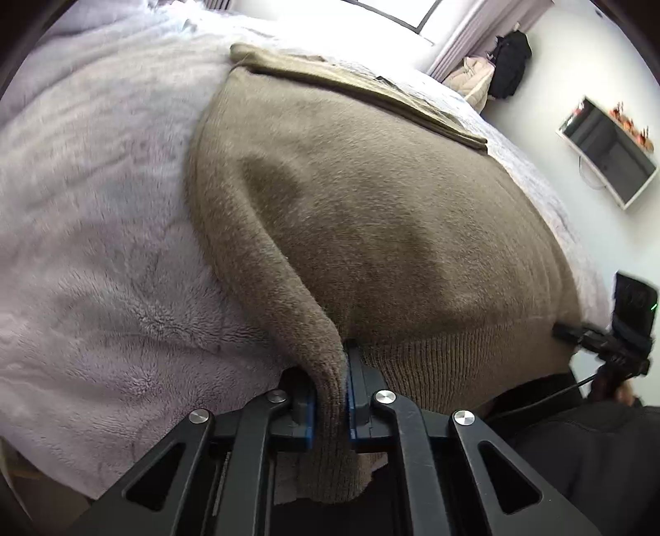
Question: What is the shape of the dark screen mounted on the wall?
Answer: The dark screen is rectangular.

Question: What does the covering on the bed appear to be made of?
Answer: Soft, plush fleece fabric

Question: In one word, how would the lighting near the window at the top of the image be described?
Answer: Bright

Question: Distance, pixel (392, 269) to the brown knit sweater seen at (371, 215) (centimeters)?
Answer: 3.1 cm

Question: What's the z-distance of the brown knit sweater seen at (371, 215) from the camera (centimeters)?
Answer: 12.8 cm

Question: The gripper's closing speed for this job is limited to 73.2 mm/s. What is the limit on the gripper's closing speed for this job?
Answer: The gripper's closing speed is limited to 73.2 mm/s.

